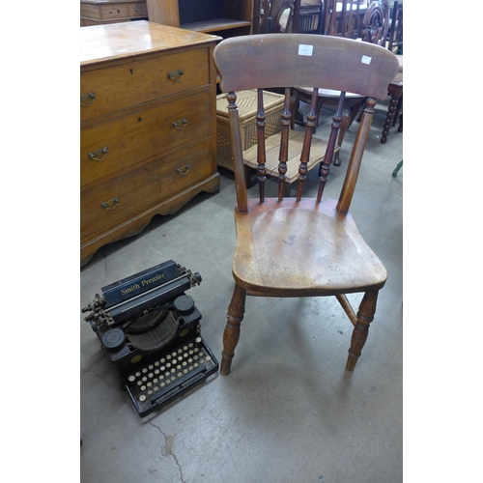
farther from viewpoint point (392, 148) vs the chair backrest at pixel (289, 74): point (392, 148)
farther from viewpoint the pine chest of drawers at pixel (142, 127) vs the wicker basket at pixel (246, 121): wicker basket
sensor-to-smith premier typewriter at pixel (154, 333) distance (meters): 1.3
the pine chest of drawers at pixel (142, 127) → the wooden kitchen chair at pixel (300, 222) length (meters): 0.7
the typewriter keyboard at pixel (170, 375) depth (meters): 1.2
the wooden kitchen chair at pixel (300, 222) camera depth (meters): 1.2
